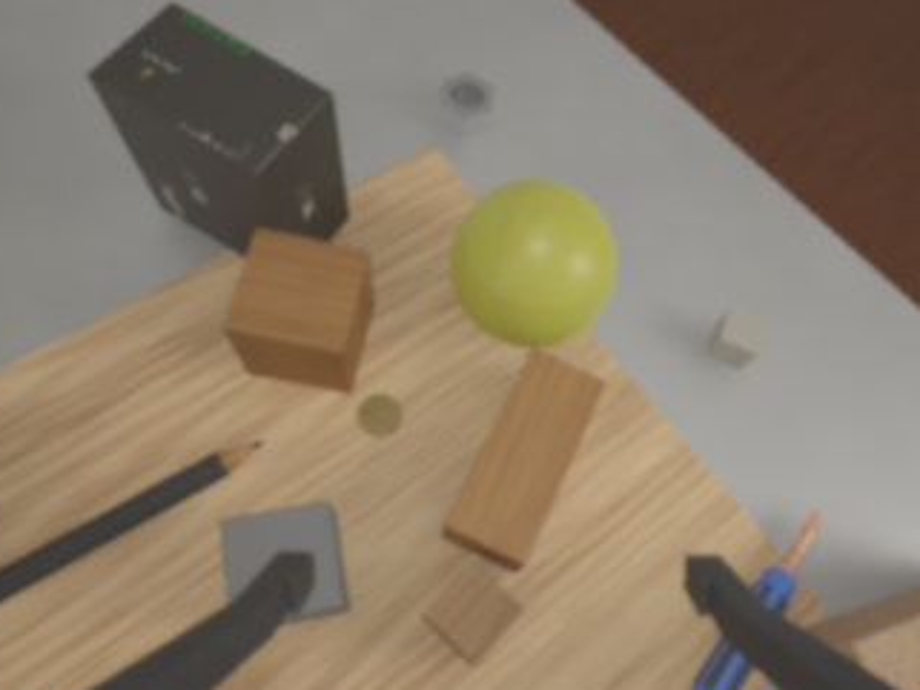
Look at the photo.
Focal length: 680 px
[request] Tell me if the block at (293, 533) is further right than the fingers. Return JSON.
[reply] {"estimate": false}
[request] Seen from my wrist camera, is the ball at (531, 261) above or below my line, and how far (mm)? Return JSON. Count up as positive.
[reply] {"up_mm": 75}
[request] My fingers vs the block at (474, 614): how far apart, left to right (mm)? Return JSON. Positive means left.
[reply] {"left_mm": 9}
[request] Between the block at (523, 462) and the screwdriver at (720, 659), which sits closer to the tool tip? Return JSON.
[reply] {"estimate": "block"}
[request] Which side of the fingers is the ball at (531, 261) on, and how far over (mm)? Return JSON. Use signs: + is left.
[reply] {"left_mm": -11}
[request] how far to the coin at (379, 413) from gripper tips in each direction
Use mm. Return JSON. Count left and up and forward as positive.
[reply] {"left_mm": 49, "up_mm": 14, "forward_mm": 113}
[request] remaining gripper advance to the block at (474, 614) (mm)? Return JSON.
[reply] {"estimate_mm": 55}
